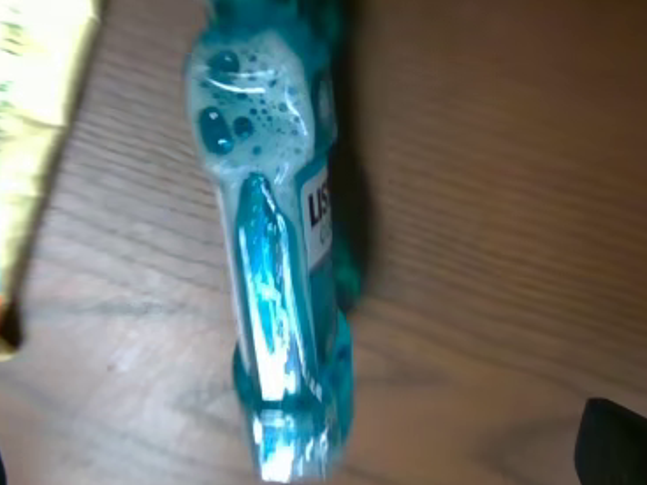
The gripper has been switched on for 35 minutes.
Which object has the greater depth, the spot at x=301, y=141 or the spot at x=644, y=81? Return JSON.
Answer: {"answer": "spot at x=644, y=81"}
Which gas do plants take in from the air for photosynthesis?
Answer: Carbon dioxide
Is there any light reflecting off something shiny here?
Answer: Yes, there is.
Depth to the spot at x=394, y=67, please. I need it in cm. Return JSON.
Answer: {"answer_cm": 19.8}
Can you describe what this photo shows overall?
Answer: A clear bottle of blue-green liquid lies on a brown wood-grain surface, with foam and bubbles inside it. Part of a pale yellow package is at the left edge, and a dark object pokes in at the lower right. The picture is a little blurry.
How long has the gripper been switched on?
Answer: It has been switched on for 35 minutes.
Which is the far one, the spot at x=465, y=282 or the blue bottle @ x=273, y=273? Return JSON.
Answer: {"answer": "spot at x=465, y=282"}
Give the depth of the spot at x=113, y=419 relative to the camera. I need it in cm. Return JSON.
Answer: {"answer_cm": 24.7}
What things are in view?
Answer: A bottle, a yellow package, a wood-grain surface, dark gripper tips
